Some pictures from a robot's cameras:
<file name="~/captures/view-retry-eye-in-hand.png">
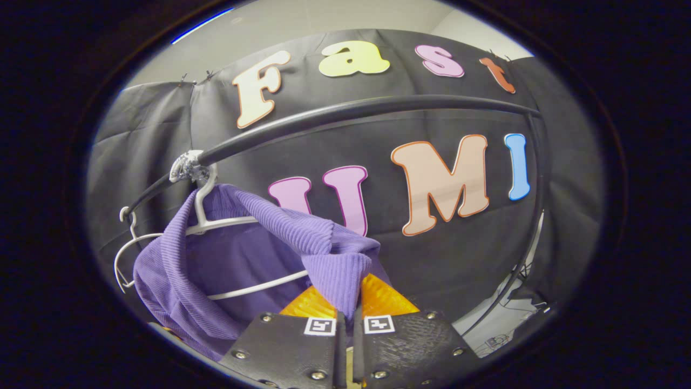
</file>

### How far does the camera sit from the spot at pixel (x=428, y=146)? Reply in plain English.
The camera sees the spot at pixel (x=428, y=146) at a depth of 41.5 centimeters.

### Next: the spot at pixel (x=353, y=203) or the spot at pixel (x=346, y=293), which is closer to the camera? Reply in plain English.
Of the spot at pixel (x=346, y=293) and the spot at pixel (x=353, y=203), the one nearer the lens is the spot at pixel (x=346, y=293).

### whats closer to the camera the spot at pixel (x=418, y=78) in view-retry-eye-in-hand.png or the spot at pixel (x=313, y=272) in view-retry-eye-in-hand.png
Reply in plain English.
Between the spot at pixel (x=418, y=78) in view-retry-eye-in-hand.png and the spot at pixel (x=313, y=272) in view-retry-eye-in-hand.png, the one that comes first in depth is the spot at pixel (x=313, y=272) in view-retry-eye-in-hand.png.

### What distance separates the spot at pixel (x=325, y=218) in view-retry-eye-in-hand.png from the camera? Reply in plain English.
The spot at pixel (x=325, y=218) in view-retry-eye-in-hand.png has a depth from the camera of 51.9 centimeters.

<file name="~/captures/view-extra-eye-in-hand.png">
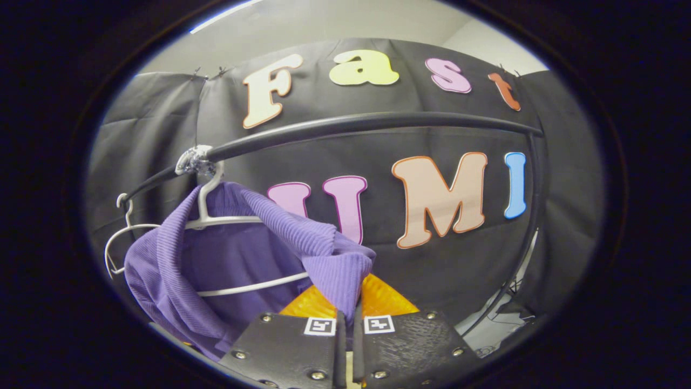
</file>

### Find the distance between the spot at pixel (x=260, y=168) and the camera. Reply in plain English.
Measured from the camera, the spot at pixel (x=260, y=168) is 50.7 centimeters away.

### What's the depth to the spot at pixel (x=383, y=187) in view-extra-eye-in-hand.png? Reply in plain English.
From where the picture was taken, the spot at pixel (x=383, y=187) in view-extra-eye-in-hand.png is about 48.1 centimeters away.

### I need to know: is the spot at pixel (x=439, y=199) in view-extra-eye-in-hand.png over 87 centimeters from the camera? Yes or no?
no

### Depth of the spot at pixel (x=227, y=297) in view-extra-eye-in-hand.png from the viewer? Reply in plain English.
In camera coordinates, the spot at pixel (x=227, y=297) in view-extra-eye-in-hand.png has a depth of 12.8 centimeters.

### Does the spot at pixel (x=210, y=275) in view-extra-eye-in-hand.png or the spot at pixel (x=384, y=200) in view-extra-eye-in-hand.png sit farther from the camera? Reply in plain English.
Between the spot at pixel (x=210, y=275) in view-extra-eye-in-hand.png and the spot at pixel (x=384, y=200) in view-extra-eye-in-hand.png, the one lying at greater depth is the spot at pixel (x=384, y=200) in view-extra-eye-in-hand.png.

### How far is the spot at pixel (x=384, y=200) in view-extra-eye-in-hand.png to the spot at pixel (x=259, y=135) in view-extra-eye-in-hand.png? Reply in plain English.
Measured point to point, the spot at pixel (x=384, y=200) in view-extra-eye-in-hand.png and the spot at pixel (x=259, y=135) in view-extra-eye-in-hand.png are 40.4 centimeters apart.

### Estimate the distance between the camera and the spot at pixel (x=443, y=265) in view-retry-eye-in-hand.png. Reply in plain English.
The spot at pixel (x=443, y=265) in view-retry-eye-in-hand.png has a depth from the camera of 52.3 centimeters.

